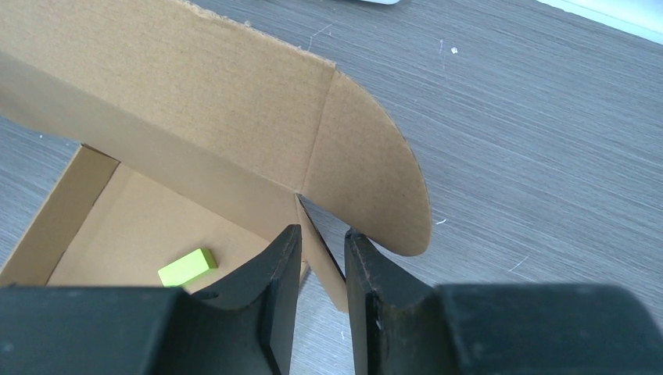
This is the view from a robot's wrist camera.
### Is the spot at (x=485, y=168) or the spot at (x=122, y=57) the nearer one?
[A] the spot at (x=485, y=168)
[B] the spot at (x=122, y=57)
[B] the spot at (x=122, y=57)

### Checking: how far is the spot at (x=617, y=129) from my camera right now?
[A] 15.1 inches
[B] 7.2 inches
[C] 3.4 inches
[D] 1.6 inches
[A] 15.1 inches

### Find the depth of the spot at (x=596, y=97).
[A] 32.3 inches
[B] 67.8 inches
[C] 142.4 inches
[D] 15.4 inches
[D] 15.4 inches

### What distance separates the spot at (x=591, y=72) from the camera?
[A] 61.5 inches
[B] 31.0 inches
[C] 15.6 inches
[C] 15.6 inches

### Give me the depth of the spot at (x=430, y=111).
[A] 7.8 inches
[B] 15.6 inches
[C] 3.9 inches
[B] 15.6 inches

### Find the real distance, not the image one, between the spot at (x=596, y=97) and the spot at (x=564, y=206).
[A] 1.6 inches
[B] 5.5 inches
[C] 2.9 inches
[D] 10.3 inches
[B] 5.5 inches

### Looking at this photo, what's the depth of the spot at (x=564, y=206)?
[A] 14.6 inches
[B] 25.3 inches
[A] 14.6 inches

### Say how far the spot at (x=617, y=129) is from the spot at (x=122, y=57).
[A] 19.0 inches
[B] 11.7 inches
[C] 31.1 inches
[A] 19.0 inches

